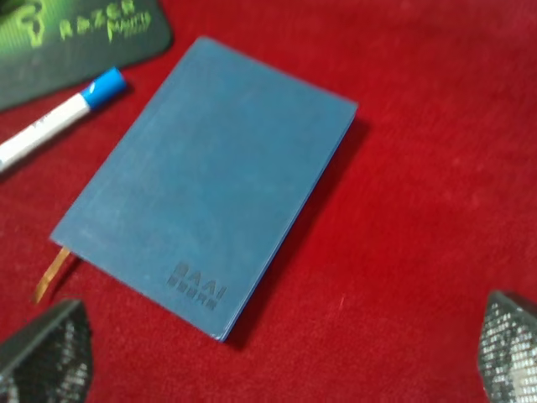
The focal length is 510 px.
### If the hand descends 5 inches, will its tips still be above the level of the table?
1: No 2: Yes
2

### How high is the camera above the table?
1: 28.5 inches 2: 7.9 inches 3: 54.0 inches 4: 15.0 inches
4

